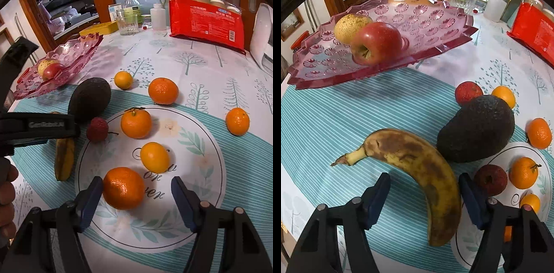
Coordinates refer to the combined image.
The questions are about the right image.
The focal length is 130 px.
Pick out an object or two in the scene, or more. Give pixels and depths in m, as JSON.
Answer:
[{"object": "banana", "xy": [421, 170], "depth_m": 0.099}]

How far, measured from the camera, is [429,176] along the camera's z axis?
9.7cm

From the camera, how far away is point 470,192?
0.082 meters

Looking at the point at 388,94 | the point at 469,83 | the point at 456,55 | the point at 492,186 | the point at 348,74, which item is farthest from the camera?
the point at 456,55

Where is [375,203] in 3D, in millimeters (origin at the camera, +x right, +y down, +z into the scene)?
(-29, 46, 77)

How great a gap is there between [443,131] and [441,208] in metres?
0.066

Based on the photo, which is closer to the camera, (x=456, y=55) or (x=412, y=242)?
(x=412, y=242)

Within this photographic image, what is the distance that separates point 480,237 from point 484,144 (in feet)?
0.391

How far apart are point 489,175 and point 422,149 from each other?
70 mm

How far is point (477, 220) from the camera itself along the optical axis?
6.3 centimetres

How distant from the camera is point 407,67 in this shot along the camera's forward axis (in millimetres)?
164

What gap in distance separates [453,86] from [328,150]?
0.179 metres

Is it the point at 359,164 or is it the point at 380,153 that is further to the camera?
the point at 359,164

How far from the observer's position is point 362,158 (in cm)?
12.7

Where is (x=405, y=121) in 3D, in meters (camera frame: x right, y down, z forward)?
(-0.013, -0.017, 0.143)

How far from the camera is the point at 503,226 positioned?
45mm

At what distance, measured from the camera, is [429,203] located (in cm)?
9.8

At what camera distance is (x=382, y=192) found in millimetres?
94
